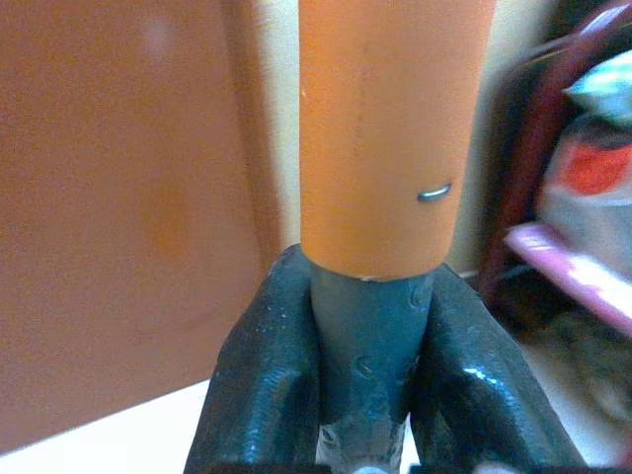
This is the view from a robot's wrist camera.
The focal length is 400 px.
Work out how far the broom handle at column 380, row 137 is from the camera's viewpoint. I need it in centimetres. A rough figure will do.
5 cm
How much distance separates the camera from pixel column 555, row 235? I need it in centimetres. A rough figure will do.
80 cm
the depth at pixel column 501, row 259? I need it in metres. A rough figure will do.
0.91 m
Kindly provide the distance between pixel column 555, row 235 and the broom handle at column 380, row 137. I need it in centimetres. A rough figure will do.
87 cm
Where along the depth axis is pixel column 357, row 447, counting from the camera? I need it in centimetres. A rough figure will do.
8 cm
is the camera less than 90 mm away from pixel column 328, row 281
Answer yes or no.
yes
